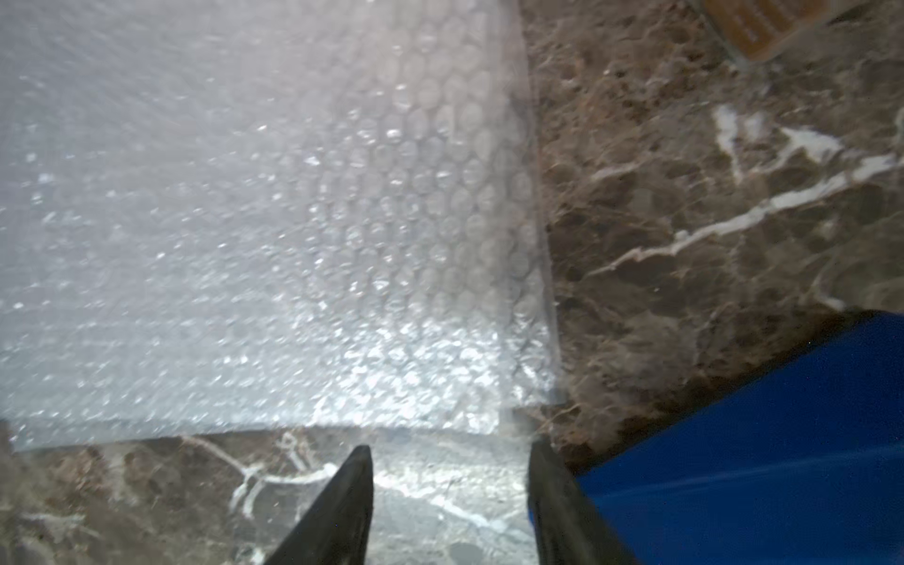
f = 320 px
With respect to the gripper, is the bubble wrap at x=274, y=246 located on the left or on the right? Left
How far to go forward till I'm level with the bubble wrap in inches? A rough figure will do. 3in
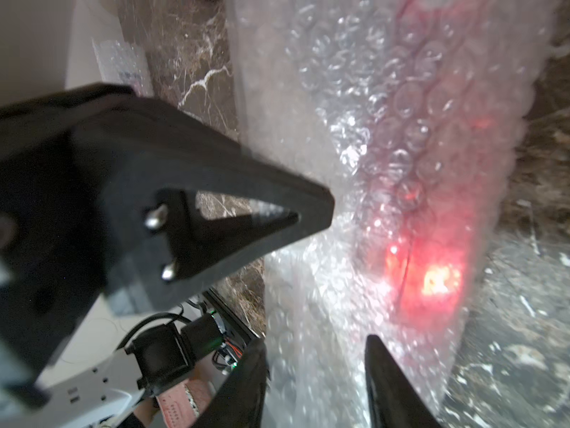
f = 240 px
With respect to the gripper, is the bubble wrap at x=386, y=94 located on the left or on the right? Right
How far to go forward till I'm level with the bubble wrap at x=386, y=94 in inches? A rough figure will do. 3in
